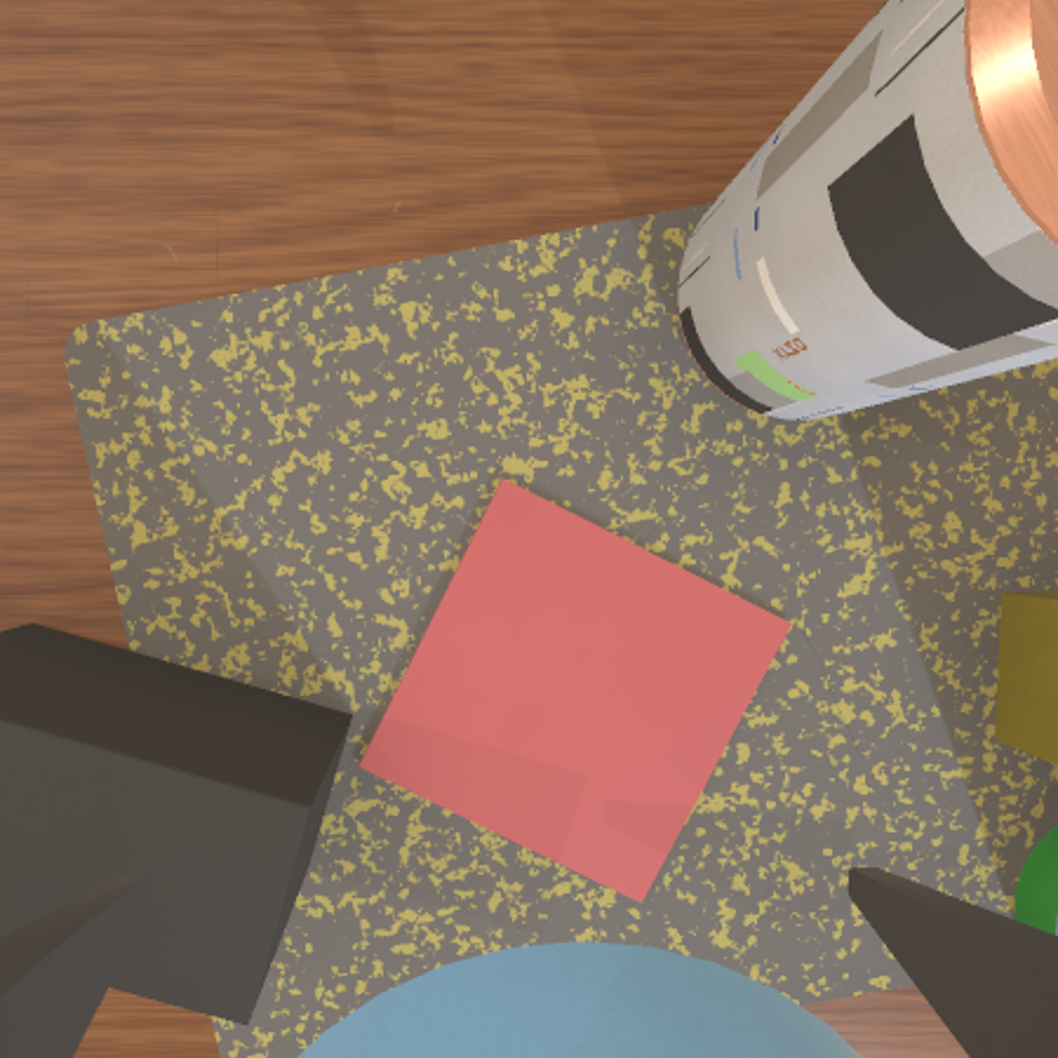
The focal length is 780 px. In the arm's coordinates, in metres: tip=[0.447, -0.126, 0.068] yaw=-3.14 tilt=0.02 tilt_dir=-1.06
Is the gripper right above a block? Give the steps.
Block: pixel (71, 802)
Where the gripper would land: (476, 723)
Gap right in the image: about -0.079 m
Gap up in the image: about 0.003 m
Image right, in the arm's axes = (cos(yaw), sin(yaw)) = (cos(-3.14), sin(-3.14)) = (-1.000, -0.002)
Image up, in the arm's axes = (-sin(yaw), cos(yaw)) = (0.002, -1.000)
Move = gap right * image right + gap up * image up = -0.079 * (-1.000, -0.002) + 0.003 * (0.002, -1.000) = (0.079, -0.003) m
Goal = tip + move = (0.447, -0.126) + (0.079, -0.003) = (0.526, -0.129) m
Distance to move = sqrt(0.079^2 + (-0.003)^2) = 0.079 m
Lined up (within 0.02 m)? 0.079 >= 0.02, so no
